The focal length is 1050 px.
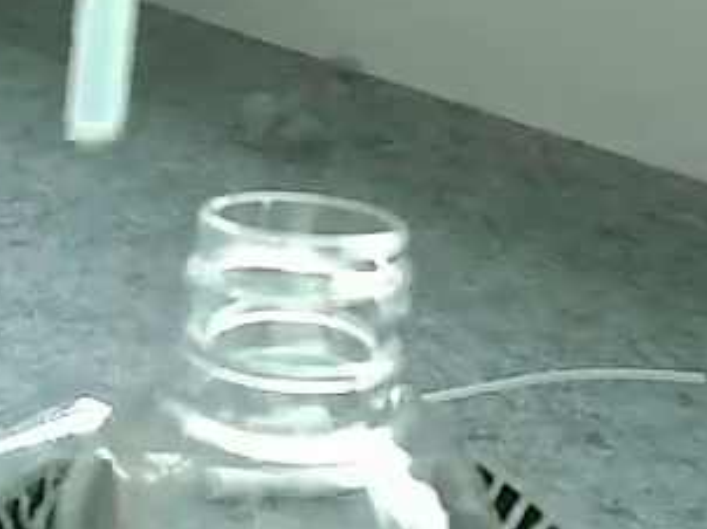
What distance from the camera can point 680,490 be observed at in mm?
309

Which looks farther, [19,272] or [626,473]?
[19,272]

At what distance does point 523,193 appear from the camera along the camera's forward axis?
1.438 ft

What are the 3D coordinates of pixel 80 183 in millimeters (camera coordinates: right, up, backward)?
(-105, 31, -399)

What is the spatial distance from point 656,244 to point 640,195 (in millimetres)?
37

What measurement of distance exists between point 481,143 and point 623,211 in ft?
0.230

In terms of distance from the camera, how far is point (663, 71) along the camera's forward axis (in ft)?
1.490

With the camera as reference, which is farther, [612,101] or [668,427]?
[612,101]

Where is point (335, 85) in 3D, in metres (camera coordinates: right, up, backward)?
(-0.008, 0.085, -0.501)

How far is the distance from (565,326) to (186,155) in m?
0.166

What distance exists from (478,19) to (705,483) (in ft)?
0.803

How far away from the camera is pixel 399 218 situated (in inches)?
16.14

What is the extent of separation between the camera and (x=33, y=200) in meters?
0.385

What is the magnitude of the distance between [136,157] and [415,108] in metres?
0.139

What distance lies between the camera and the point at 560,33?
466 millimetres

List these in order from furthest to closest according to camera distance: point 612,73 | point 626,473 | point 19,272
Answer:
point 612,73 > point 19,272 > point 626,473

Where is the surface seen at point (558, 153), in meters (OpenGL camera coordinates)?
(0.089, 0.049, -0.473)

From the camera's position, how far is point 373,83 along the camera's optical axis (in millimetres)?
509

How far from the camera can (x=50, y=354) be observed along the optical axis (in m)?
0.315

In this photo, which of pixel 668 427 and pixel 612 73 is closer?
pixel 668 427

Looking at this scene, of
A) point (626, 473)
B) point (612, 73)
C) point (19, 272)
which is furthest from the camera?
point (612, 73)

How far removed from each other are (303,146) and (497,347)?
141 millimetres

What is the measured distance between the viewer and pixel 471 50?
489 millimetres
